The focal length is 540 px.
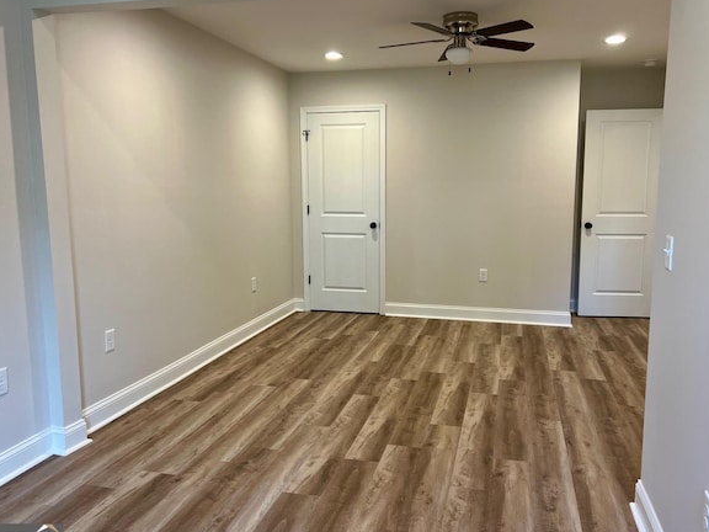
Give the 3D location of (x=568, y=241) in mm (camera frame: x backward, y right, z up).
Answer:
(-5090, 2050, 231)

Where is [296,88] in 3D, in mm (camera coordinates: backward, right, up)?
(-5541, -603, 1841)

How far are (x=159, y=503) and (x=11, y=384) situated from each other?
94 cm

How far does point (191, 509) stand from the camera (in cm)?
231

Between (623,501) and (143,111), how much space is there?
11.0ft

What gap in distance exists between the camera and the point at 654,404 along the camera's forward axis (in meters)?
2.07

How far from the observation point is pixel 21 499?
240cm

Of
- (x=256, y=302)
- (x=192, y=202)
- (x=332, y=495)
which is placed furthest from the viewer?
(x=256, y=302)

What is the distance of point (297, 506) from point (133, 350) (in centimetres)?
165

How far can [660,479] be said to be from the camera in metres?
1.95

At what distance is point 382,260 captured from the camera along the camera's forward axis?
5592 millimetres

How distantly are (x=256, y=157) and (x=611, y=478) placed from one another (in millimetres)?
3756

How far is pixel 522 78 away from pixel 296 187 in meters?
2.50

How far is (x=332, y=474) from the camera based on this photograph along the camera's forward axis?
2.57 metres

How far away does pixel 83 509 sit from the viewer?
2.32 meters

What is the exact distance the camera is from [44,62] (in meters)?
2.60

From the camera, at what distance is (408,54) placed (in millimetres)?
4624

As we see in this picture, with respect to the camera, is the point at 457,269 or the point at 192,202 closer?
the point at 192,202

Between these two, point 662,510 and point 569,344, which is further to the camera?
point 569,344

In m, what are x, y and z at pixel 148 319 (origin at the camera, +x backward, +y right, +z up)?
(-3.53, -1.34, -0.35)

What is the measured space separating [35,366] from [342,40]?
3.05 meters

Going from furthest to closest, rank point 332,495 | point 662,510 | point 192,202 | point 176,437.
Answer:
point 192,202
point 176,437
point 332,495
point 662,510

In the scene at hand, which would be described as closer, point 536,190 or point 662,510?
point 662,510
